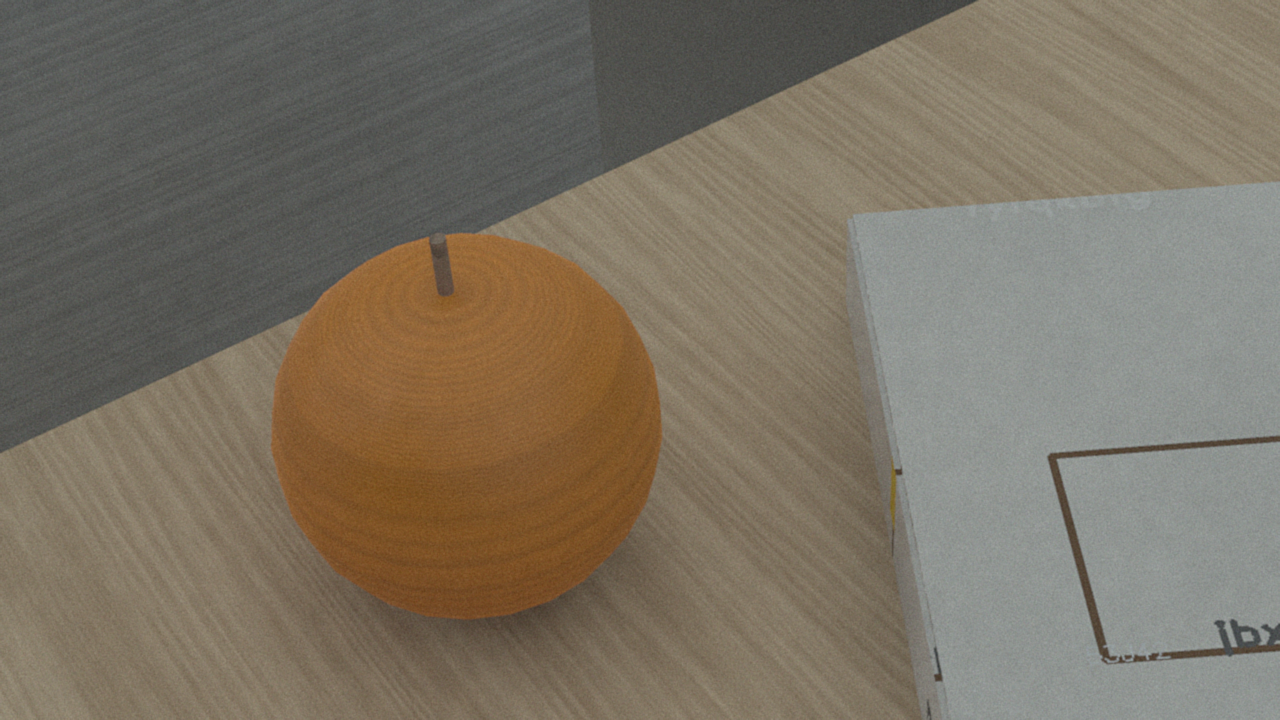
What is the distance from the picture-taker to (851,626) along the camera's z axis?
0.330 meters

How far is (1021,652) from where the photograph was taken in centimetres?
29.8

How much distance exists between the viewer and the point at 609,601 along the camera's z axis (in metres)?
0.337

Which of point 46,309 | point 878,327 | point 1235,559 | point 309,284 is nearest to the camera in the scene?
point 1235,559

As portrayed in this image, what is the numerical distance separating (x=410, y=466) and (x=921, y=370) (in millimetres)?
91

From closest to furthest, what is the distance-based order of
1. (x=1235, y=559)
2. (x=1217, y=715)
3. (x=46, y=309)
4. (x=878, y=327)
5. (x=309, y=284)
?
(x=1217, y=715), (x=1235, y=559), (x=878, y=327), (x=46, y=309), (x=309, y=284)

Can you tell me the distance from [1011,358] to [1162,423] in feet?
0.089

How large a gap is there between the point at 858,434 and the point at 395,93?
427 millimetres

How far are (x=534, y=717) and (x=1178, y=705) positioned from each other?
9.6 centimetres

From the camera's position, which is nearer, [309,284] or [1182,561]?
[1182,561]

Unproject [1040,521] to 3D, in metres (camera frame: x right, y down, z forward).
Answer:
(0.061, 0.024, 0.316)

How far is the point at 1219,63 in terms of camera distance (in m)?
0.432

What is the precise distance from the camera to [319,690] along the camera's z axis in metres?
0.327

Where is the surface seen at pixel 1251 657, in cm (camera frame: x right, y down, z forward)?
(8.6, 4.2, 29.5)

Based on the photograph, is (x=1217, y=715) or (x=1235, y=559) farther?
(x=1235, y=559)

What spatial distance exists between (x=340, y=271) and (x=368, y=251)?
1.3 centimetres

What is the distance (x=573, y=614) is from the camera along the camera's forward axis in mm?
335

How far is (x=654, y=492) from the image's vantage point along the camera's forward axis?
35.3 cm

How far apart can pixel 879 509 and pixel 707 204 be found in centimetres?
8.7

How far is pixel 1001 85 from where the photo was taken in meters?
0.431

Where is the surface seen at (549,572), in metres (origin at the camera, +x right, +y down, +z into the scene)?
(-0.014, 0.032, 0.311)

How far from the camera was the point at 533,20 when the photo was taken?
2.532 ft
